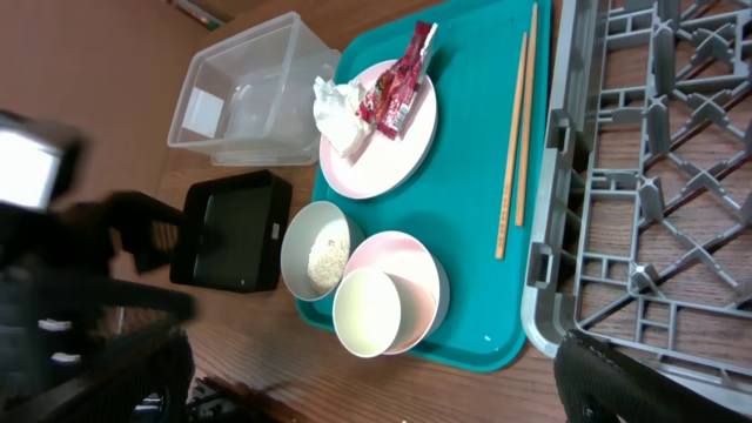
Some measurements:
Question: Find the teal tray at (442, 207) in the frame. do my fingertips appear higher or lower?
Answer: lower

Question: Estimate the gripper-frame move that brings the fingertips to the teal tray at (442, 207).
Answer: right 7.4 centimetres, down 10.0 centimetres, forward 30.9 centimetres

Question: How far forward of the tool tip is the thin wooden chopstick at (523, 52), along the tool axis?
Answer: 35.8 centimetres

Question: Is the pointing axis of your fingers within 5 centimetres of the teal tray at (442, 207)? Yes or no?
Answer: no

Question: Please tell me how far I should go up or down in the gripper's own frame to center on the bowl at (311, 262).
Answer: down 20.3 centimetres

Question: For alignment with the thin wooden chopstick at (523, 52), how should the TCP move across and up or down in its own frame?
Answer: right 15.5 centimetres, up 5.7 centimetres

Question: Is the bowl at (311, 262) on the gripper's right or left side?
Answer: left

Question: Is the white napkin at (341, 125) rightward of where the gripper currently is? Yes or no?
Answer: no

